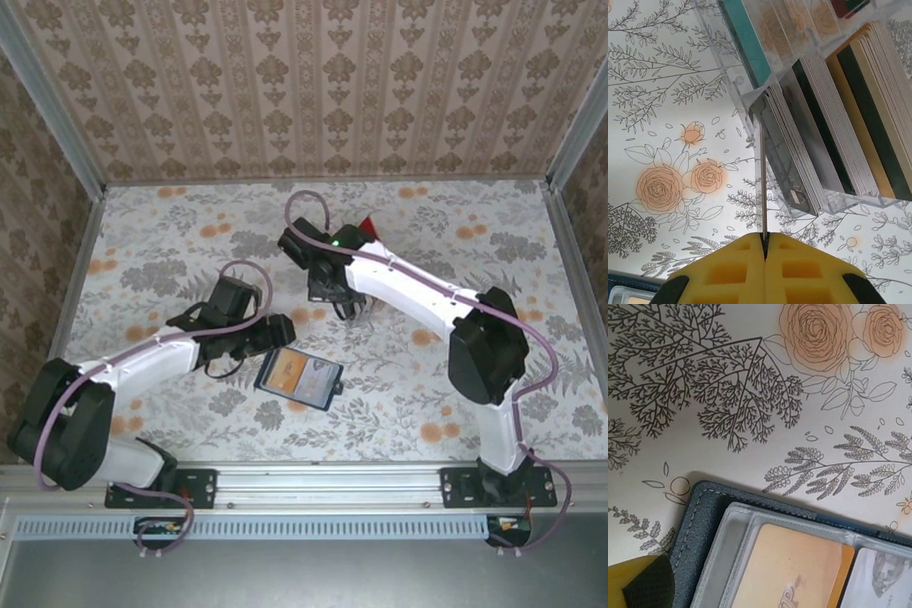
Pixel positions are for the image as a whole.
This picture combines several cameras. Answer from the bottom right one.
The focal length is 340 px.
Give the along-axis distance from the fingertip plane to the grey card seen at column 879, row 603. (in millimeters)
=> Around 53 mm to go.
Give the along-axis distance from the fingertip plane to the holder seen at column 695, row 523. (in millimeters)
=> Around 33 mm to go.
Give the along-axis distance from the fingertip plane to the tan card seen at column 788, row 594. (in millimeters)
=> Around 34 mm to go.
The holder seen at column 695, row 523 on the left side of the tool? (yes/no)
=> yes
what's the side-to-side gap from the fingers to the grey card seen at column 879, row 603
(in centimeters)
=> For the grey card seen at column 879, row 603: 4 cm to the right.
